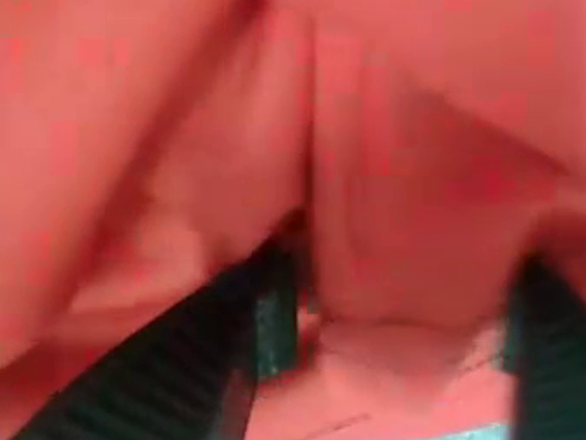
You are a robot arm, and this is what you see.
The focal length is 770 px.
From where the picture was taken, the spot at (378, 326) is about 0.128 metres away.
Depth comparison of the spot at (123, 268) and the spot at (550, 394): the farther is the spot at (123, 268).
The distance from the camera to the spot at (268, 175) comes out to 0.118 metres.
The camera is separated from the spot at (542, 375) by 0.099 metres.
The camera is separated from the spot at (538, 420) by 0.092 metres.
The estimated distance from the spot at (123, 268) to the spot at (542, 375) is 0.067 metres.
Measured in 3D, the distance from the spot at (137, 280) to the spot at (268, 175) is 0.029 metres.
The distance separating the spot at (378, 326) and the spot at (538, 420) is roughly 0.039 metres.
